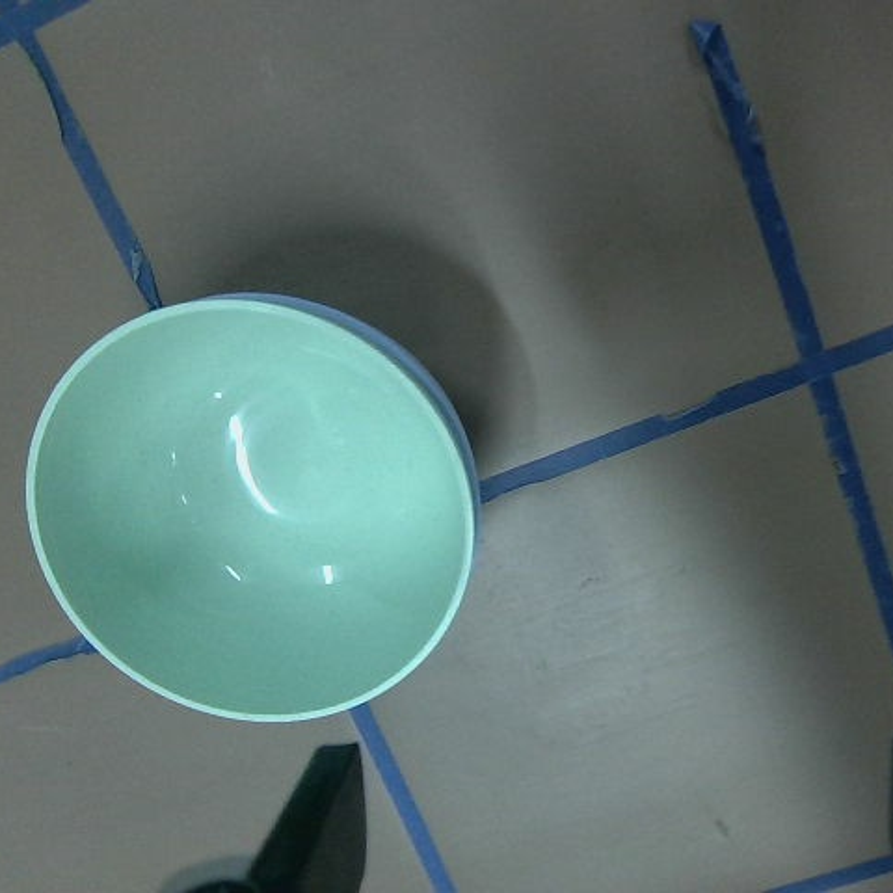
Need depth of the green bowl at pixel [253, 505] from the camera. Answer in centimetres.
35.8 centimetres.
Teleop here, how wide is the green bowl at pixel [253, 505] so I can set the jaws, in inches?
5.9 inches.
